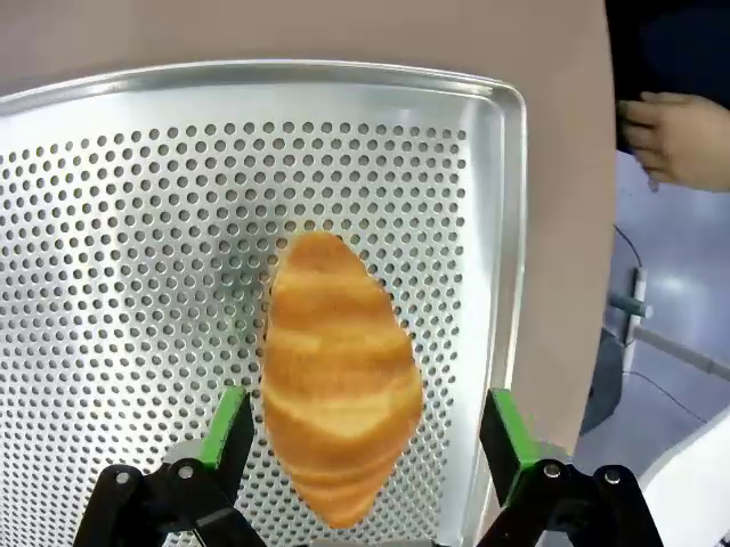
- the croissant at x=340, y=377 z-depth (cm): 14.6
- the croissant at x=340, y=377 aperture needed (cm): 6.5
